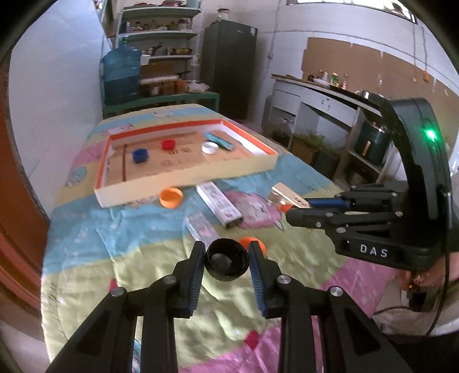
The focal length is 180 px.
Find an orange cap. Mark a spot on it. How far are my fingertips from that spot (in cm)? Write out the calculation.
Where the fingertips would meet: pixel (227, 246), depth ≈ 13.1 cm
Orange cap: pixel (171, 197), depth ≈ 22.3 cm
Forward = object depth - fingertip depth = 22.3 - 13.1 = 9.2 cm
Right of the fingertips ≈ -7.3 cm
Down from the fingertips ≈ -3.9 cm
Distance = sqrt(forward^2 + right^2 + down^2) = sqrt(9.2^2 + (-7.3)^2 + (-3.9)^2) = 12.4 cm
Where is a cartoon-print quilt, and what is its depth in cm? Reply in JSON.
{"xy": [131, 245], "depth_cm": 16.5}
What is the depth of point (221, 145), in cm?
36.7
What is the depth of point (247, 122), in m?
2.351
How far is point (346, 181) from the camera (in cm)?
113.7
